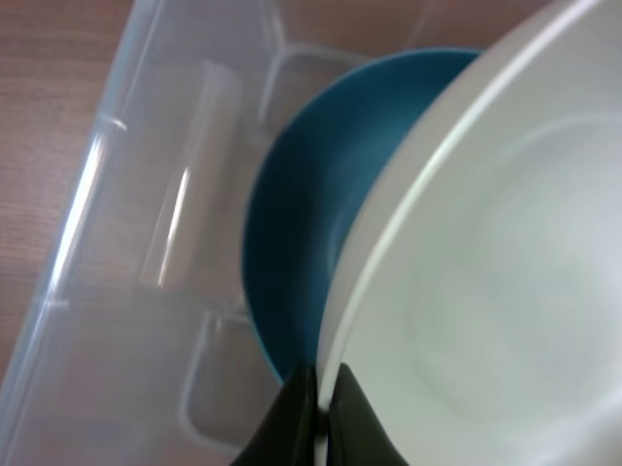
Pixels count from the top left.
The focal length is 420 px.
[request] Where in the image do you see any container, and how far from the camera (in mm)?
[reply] (104, 259), 249 millimetres
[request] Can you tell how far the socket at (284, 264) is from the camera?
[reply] I can't find the socket in this picture.
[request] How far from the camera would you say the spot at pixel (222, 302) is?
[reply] 245 millimetres
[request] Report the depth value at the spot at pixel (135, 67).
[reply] 271 millimetres
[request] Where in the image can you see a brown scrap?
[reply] This image doesn't seem to have a brown scrap in it.
